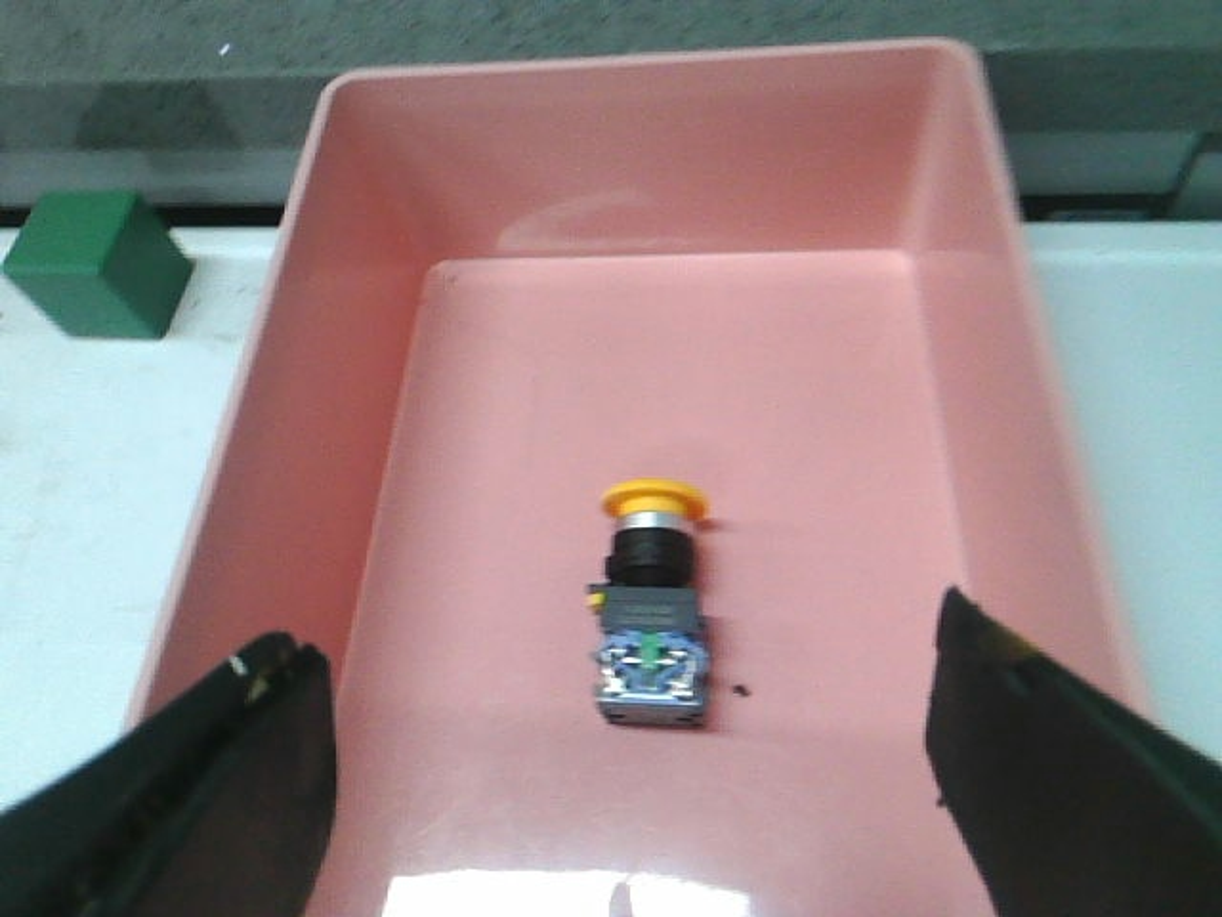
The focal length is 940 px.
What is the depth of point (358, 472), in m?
0.350
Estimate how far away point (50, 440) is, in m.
0.402
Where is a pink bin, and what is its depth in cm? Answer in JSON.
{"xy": [732, 272], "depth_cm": 40.8}
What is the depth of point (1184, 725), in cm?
29.8
